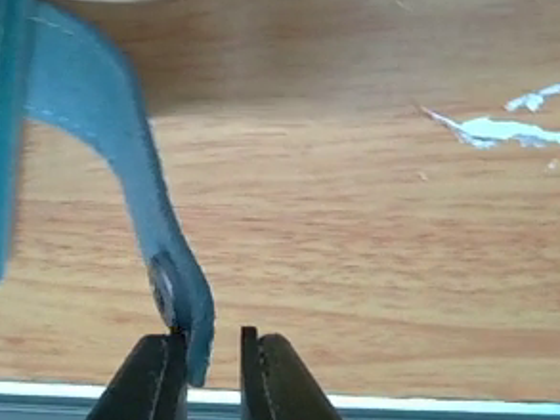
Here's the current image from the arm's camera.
Depth order question: does the point at (35, 27) come after the point at (195, 174) going away from the camera? (yes/no)
Answer: No
Give the 3D distance separating the point at (132, 0) and the point at (425, 0). Use centimeters. No need to be exact.
Answer: 4 cm
how far away is the point at (425, 0) from the camera in this shot
Use centimeters. No need to be exact.
Answer: 10 cm
In this picture, how far from the camera is the point at (35, 104)? Use centimeters. No need to be exact.
Answer: 11 cm
